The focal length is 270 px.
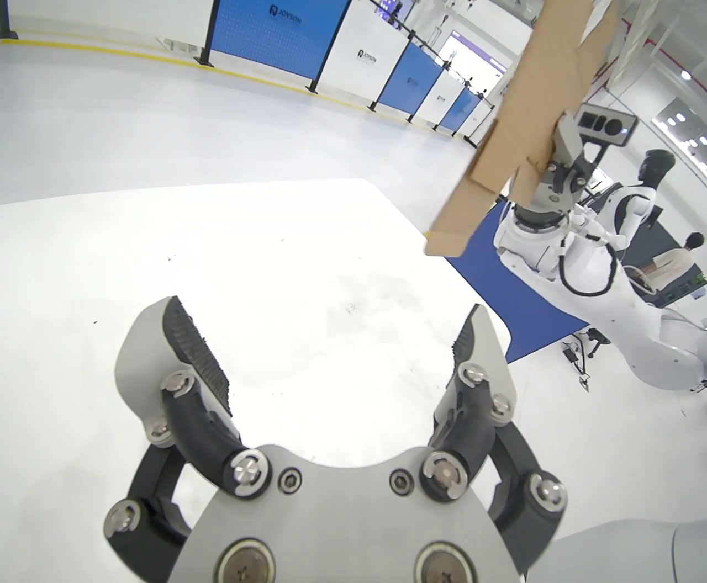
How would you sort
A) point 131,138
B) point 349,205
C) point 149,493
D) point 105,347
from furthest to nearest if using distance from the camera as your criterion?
point 131,138 → point 349,205 → point 105,347 → point 149,493

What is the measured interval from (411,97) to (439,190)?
214.4cm

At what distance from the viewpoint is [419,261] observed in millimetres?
653

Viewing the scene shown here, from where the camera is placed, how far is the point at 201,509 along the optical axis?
8.30 inches

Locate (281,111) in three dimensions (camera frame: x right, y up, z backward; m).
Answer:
(-0.611, 1.823, -2.508)

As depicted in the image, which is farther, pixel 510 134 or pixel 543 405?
pixel 543 405

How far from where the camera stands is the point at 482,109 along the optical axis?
18.531 ft

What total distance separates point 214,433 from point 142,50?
3.191 metres

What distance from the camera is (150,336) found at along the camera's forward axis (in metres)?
0.081

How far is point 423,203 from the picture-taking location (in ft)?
9.600

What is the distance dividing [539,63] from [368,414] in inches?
14.70

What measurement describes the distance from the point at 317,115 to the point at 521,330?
3.020 metres

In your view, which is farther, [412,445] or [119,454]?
[412,445]

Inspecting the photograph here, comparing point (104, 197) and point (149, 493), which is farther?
point (104, 197)

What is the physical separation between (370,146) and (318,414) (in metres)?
3.535

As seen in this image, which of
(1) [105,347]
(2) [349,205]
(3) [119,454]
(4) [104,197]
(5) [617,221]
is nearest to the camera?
(3) [119,454]

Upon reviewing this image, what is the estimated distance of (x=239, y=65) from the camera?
2.558m

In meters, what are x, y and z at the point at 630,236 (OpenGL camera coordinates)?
(1.958, 0.427, -1.662)

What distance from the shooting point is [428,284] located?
2.008 feet

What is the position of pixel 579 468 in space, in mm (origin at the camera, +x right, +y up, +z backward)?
(1640, -1183, -1700)

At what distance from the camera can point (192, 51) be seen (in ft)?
7.254

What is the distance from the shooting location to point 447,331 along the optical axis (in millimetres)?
540

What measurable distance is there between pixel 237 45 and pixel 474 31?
19.077ft
